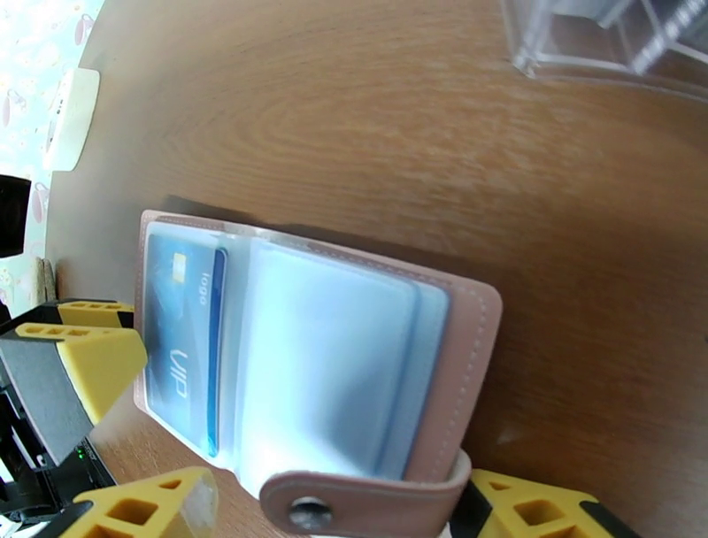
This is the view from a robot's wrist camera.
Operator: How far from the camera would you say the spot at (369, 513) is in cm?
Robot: 7.0 cm.
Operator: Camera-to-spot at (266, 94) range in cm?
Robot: 12.1 cm.
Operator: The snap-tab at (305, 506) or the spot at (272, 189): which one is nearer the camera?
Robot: The snap-tab at (305, 506).
